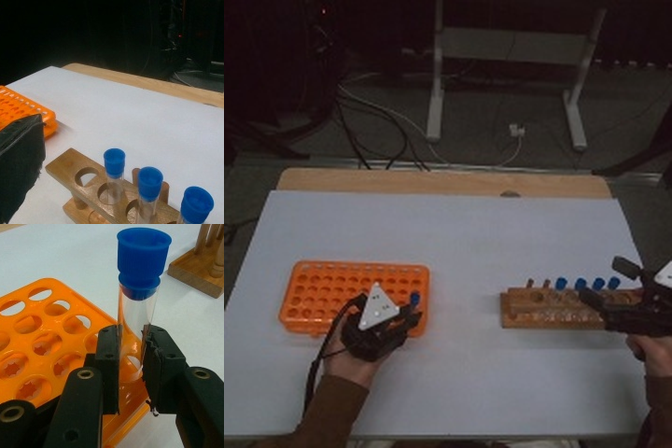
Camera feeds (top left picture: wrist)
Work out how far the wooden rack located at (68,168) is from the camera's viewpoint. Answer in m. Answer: 0.20
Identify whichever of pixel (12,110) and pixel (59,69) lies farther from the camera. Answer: pixel (59,69)
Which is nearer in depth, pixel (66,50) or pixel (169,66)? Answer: pixel (66,50)
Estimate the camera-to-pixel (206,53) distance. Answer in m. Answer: 1.62
